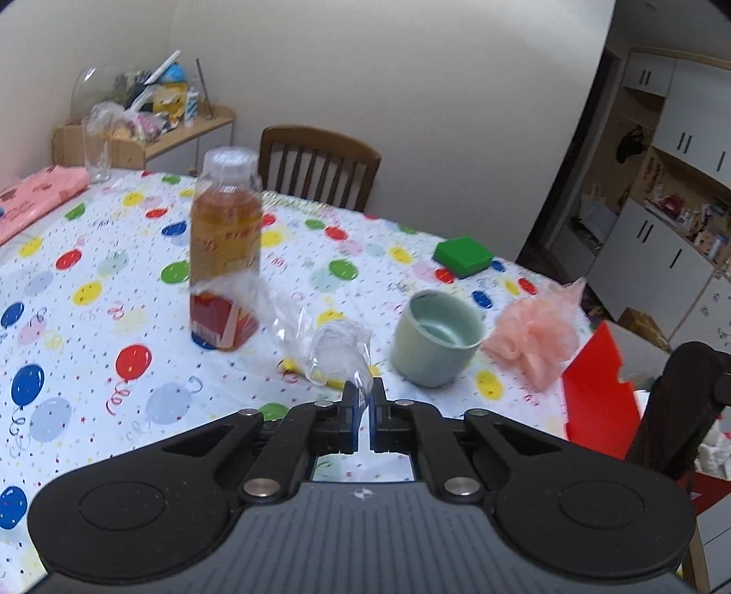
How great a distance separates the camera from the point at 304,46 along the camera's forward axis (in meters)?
0.92

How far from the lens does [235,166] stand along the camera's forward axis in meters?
0.23

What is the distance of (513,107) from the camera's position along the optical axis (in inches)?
40.19

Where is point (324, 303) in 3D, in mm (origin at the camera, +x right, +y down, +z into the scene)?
(-47, -1, 415)

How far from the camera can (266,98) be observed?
3.398ft

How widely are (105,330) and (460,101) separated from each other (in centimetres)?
122.5

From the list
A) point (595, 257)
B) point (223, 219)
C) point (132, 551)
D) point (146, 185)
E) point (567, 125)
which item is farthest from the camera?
point (595, 257)

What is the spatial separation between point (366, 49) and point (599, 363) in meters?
1.15

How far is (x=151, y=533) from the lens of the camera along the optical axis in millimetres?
39

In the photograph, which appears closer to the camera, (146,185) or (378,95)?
(146,185)

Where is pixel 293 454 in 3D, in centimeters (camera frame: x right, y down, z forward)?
(-1.6, 3.5, 7.3)

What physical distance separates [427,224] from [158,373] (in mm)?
1216

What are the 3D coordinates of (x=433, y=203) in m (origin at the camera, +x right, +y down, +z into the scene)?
(0.278, -0.393, 1.279)

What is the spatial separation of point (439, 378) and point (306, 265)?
242 millimetres

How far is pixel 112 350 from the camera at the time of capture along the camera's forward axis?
0.27 metres

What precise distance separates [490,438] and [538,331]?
1.082 feet

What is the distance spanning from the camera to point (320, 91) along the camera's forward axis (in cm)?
102.8

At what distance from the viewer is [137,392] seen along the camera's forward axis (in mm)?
250

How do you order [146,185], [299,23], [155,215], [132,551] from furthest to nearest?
1. [299,23]
2. [146,185]
3. [155,215]
4. [132,551]

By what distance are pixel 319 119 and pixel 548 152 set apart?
89.2 cm

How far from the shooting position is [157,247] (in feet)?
1.36

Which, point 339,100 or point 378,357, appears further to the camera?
point 339,100

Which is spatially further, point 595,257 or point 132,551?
point 595,257
